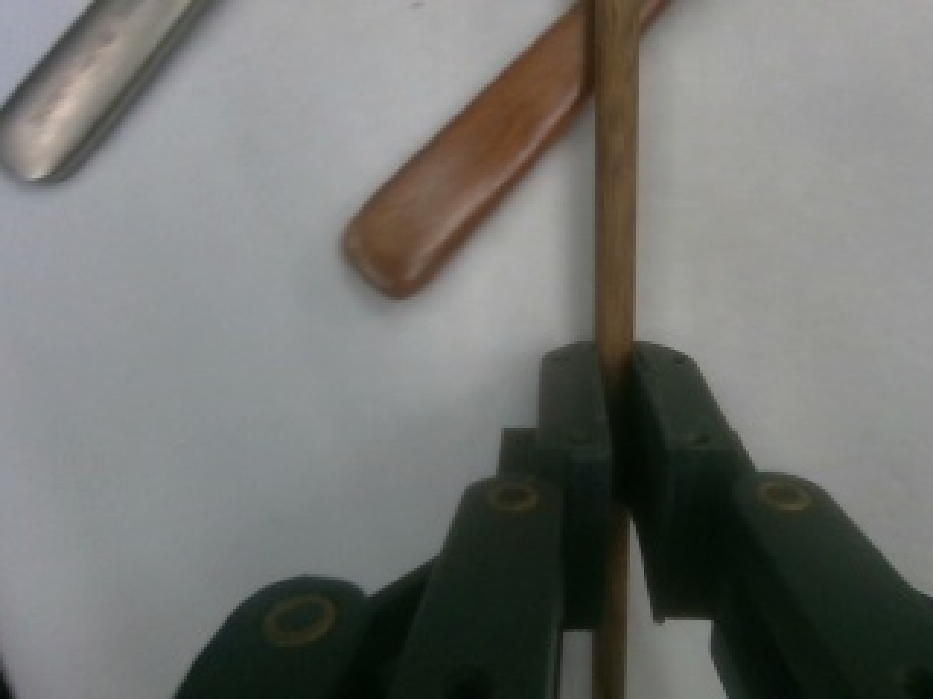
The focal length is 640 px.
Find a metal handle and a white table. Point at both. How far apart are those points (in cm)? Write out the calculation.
Metal handle: at (83, 80), depth ≈ 10.0 cm
White table: at (884, 219), depth ≈ 12.0 cm
Gap across the image ≈ 13.9 cm
Depth gap = 12.0 − 10.0 = 2.0 cm
Distance = √(gap across the image² + depth gap²) = √(13.9² + 2.0²) = 14.0 cm
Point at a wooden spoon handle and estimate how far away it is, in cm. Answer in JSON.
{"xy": [465, 167], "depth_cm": 10.4}
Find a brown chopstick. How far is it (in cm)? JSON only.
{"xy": [610, 176], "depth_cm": 9.3}
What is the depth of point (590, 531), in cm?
6.8
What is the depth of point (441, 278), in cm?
11.0
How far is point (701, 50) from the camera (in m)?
0.115
